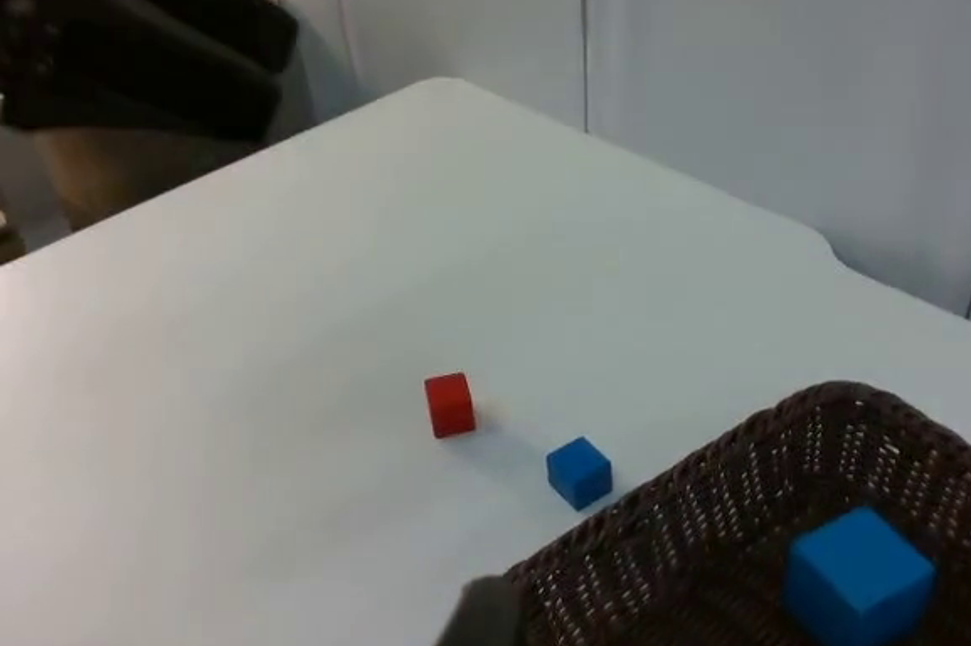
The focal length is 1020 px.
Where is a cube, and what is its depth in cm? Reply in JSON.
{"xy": [859, 581], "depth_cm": 50.5}
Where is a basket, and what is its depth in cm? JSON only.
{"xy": [673, 502], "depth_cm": 55.5}
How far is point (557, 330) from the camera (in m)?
0.776
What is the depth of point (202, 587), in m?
0.604
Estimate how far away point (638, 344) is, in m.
0.760
